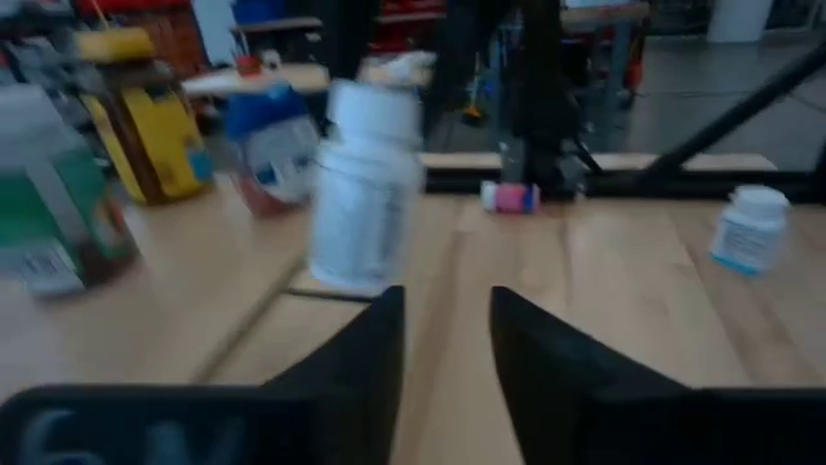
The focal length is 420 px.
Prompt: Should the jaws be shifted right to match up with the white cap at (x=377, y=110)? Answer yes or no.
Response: no

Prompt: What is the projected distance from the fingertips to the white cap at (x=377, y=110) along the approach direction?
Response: 87 millimeters

